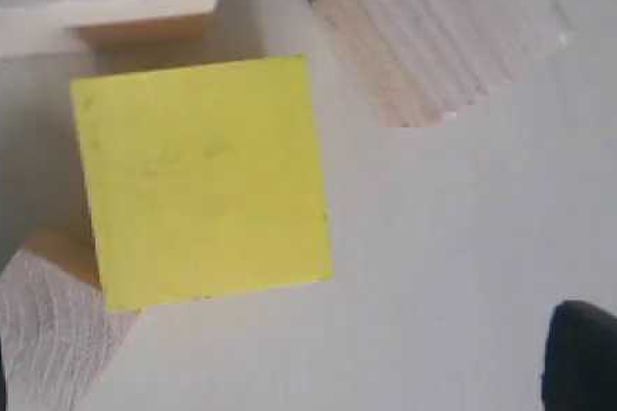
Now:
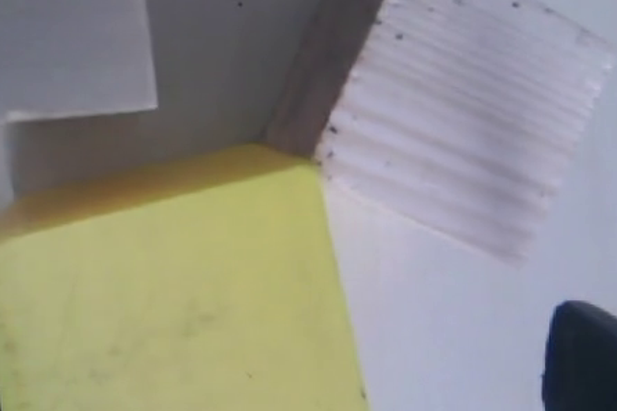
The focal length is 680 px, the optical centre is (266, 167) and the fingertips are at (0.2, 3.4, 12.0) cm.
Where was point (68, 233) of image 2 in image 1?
[138, 78]
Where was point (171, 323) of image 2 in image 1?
[198, 147]
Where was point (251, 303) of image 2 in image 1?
[255, 138]
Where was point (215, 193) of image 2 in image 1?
[235, 63]
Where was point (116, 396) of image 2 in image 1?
[159, 188]
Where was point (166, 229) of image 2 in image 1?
[201, 85]
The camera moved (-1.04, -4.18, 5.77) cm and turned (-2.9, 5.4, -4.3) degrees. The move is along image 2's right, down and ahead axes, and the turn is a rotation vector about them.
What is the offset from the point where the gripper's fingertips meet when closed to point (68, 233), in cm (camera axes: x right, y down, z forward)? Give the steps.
In image 1: (138, 78)
Lens distortion: small
Without the rotation = (138, 78) rotated by (2.9, -5.4, 4.3) degrees = (78, 28)
Disparity in y = 28 - 233 = -205 px
Pixels from centre = 28 - 167 = -139 px
Depth = (focal length × move down - pixels from centre × move ahead) / disparity = (680 × (-4.18) - (-139) × 5.77) / (-205) = (-2842.4 - (-802.03)) / (-205) = -2040.37 / (-205) = 10.0 cm
Right of the camera = (x - centre x) × depth / focal length = (68 - 266) × 10.0 / 680 = -2.9 cm
Down from the camera = (y - centre y) × depth / focal length = (233 - 167) × 10.0 / 680 = 1.0 cm
Offset = (right, down, depth) - fingertips = (-2.9, 1.0, 10.0) - (0.2, 3.4, 12.0) = (-3.1, -2.4, -2.0) cm
Is that point where the fingertips would close? no
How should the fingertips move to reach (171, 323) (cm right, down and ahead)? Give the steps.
In image 1: (198, 147)
Lens distortion: small
Without the rotation = (198, 147) rotated by (2.9, -5.4, 4.3) degrees = (135, 104)
Disparity in y = 104 - 323 = -219 px
Pixels from centre = 104 - 167 = -63 px
Depth = (focal length × move down - pixels from centre × move ahead) / disparity = (680 × (-4.18) - (-63) × 5.77) / (-219) = (-2842.4 - (-363.51)) / (-219) = -2478.89 / (-219) = 11.3 cm
Right of the camera = (x - centre x) × depth / focal length = (171 - 266) × 11.3 / 680 = -1.6 cm
Down from the camera = (y - centre y) × depth / focal length = (323 - 167) × 11.3 / 680 = 2.6 cm
Offset = (right, down, depth) - fingertips = (-1.6, 2.6, 11.3) - (0.2, 3.4, 12.0) = (-1.8, -0.8, -0.7) cm
Is that point where the fingertips would close? yes
